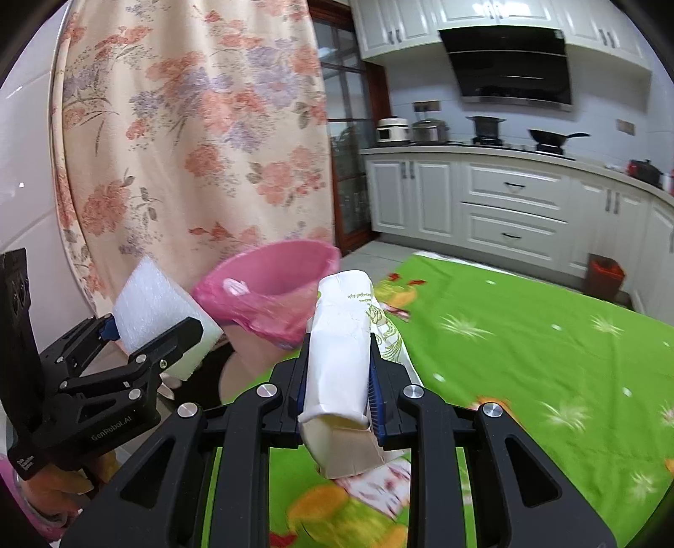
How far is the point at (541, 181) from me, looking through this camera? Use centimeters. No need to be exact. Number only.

107

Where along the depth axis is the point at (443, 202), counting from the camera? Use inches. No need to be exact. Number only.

63

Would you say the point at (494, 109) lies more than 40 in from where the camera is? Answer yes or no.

Yes

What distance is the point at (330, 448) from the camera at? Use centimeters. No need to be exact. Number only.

8

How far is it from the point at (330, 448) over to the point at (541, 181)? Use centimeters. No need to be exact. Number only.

165

